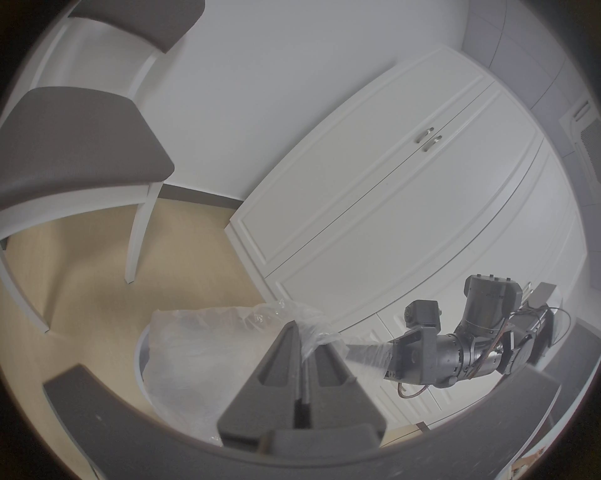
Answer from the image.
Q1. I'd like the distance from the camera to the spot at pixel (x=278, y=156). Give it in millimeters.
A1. 989mm.

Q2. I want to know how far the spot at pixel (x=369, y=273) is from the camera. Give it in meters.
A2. 0.589m.

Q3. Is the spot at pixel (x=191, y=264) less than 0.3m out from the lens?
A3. Nope.

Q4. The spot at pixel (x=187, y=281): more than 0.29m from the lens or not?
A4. Yep.

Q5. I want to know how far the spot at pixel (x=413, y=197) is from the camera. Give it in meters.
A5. 0.516m.

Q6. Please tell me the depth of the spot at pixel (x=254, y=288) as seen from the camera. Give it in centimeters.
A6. 81.5cm.

